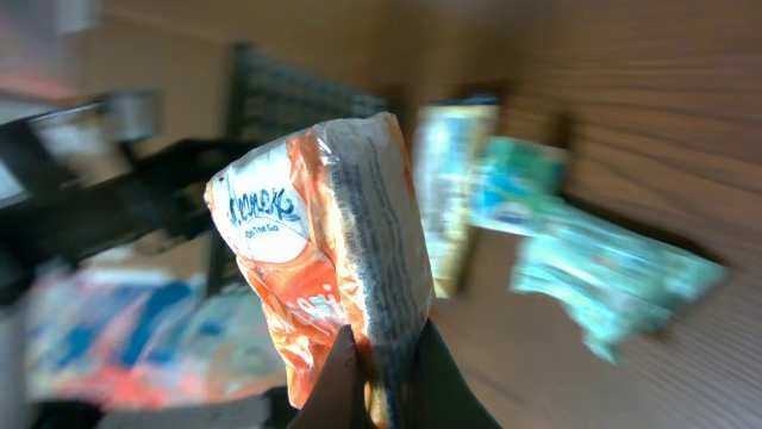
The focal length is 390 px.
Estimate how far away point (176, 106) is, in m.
0.904
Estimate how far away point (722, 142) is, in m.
0.206
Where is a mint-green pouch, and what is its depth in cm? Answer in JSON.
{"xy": [623, 279], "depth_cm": 22.0}
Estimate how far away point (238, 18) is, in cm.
90.4
